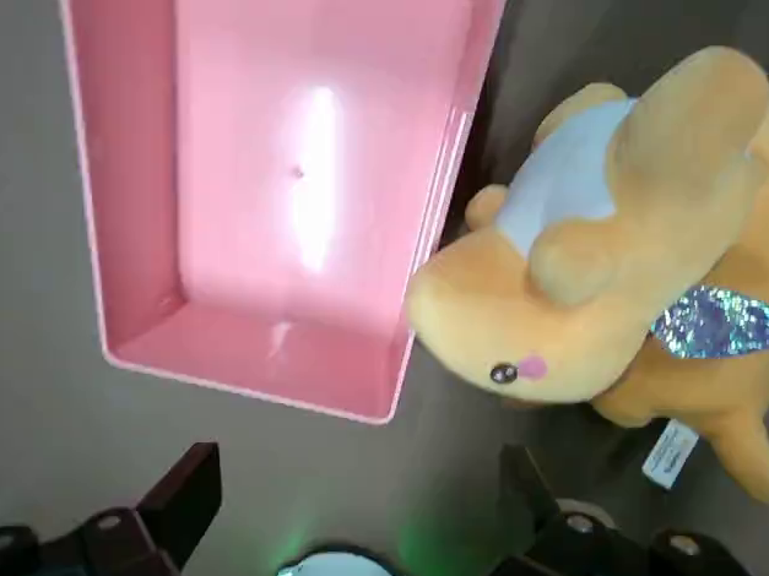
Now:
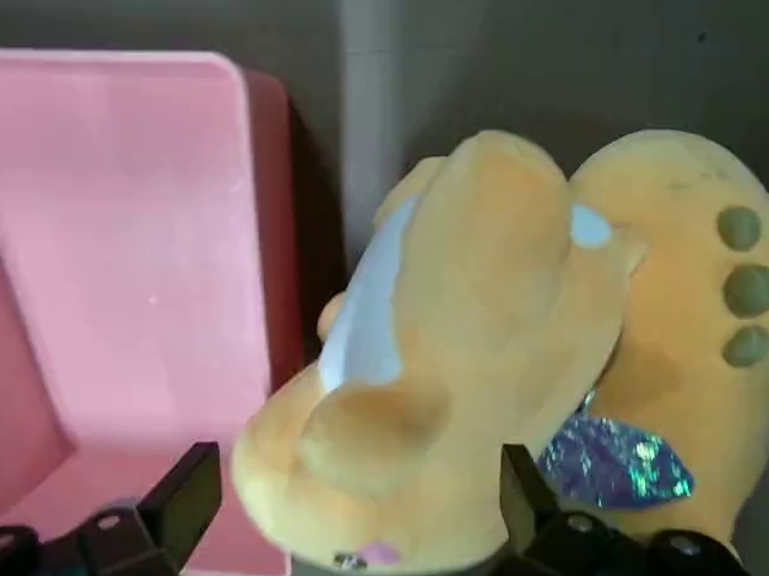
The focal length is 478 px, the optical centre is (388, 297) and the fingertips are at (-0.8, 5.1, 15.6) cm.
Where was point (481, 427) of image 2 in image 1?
[646, 273]
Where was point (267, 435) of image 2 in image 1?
[453, 269]
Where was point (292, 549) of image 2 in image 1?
[451, 361]
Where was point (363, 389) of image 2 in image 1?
[582, 221]
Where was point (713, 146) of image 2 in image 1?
out of view
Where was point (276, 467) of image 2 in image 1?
[461, 290]
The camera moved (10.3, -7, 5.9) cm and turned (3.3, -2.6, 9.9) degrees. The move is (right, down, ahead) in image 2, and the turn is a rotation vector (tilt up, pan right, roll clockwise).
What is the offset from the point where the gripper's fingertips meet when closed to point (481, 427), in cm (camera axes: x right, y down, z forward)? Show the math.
Same point in image 1: (646, 273)
Lens distortion: small
Without the rotation = (646, 273) rotated by (-3.3, 2.6, -9.9) degrees = (668, 253)
Parallax in x = 668 - 481 = 187 px
Pixels from centre = 668 - 388 = 280 px
Depth = (focal length * move right - pixels from centre * move ahead) / parallax = (478 * 10.3 - 280 * 5.9) / 187 = (4923.4 - 1652) / 187 = 3271.4 / 187 = 17.5 cm
Right of the camera = (x - centre x) * depth / focal length = (481 - 388) * 17.5 / 478 = 3.4 cm
Down from the camera = (y - centre y) * depth / focal length = (427 - 297) * 17.5 / 478 = 4.8 cm
From the fingertips = (right, down, depth) - fingertips = (3.4, 4.8, 17.5) - (-0.8, 5.1, 15.6) = (4.2, -0.3, 1.9) cm
If I closed now, would that point be between the fingertips? no
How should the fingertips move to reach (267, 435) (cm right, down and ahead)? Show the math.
Same point in image 1: (453, 269)
Lens distortion: small
Without the rotation = (453, 269) rotated by (-3.3, 2.6, -9.9) degrees = (472, 284)
Parallax in x = 472 - 267 = 205 px
Pixels from centre = 472 - 388 = 84 px
Depth = (focal length * move right - pixels from centre * move ahead) / parallax = (478 * 10.3 - 84 * 5.9) / 205 = (4923.4 - 495.6) / 205 = 4427.8 / 205 = 21.6 cm
Right of the camera = (x - centre x) * depth / focal length = (267 - 388) * 21.6 / 478 = -5.5 cm
Down from the camera = (y - centre y) * depth / focal length = (435 - 297) * 21.6 / 478 = 6.2 cm
From the fingertips = (right, down, depth) - fingertips = (-5.5, 6.2, 21.6) - (-0.8, 5.1, 15.6) = (-4.7, 1.1, 6.0) cm
If I closed now, would that point be between the fingertips? no
